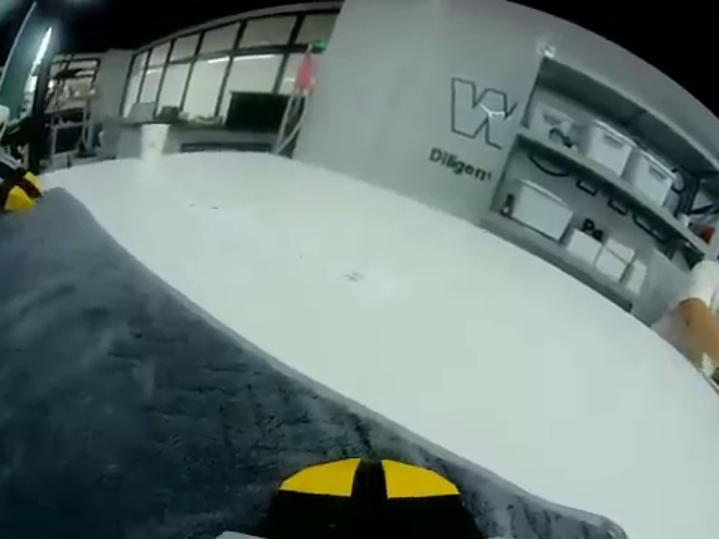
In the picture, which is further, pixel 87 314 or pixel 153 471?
pixel 87 314

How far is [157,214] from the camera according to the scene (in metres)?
0.31

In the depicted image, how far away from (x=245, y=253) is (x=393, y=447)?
8.31 inches

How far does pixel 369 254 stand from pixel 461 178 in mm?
2235

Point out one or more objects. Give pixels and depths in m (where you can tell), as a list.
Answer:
- bare table [462,318]: 0.272 m
- towel [59,378]

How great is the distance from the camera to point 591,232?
6.341 feet

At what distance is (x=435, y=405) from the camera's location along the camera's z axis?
16.3 cm

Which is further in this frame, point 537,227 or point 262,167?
point 537,227

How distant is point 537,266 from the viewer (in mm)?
607

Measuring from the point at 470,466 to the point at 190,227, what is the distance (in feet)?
1.05

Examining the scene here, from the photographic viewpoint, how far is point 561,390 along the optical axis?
20.9 cm

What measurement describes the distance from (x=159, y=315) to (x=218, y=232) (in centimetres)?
15.7

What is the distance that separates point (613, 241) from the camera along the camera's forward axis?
1595 millimetres

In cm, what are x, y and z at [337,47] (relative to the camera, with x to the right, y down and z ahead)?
(-18.9, -196.1, 225.6)

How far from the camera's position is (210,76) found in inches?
142.70

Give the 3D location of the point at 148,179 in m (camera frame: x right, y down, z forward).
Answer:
(-0.353, -0.167, 0.438)

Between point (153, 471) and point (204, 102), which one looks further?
point (204, 102)

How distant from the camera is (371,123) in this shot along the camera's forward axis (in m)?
2.41
